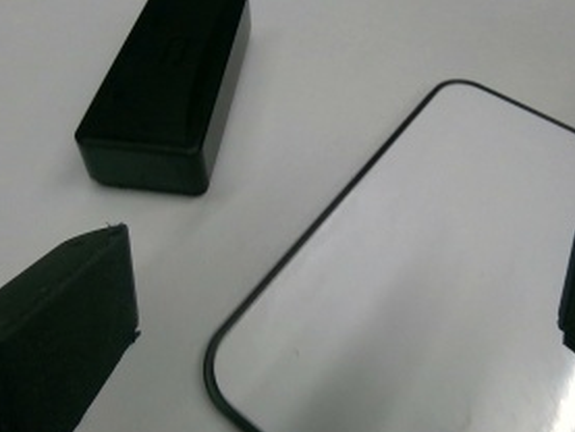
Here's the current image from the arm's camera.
nearest pick (point (59, 291), point (194, 208)) = point (59, 291)
nearest pick (point (310, 92), point (235, 337)) = point (235, 337)
nearest pick (point (399, 217), point (536, 372)) = point (536, 372)
point (270, 254) distance from viewpoint (cm) = 17.8
Distance (point (235, 337), point (59, 291)) (cm) = 9.6
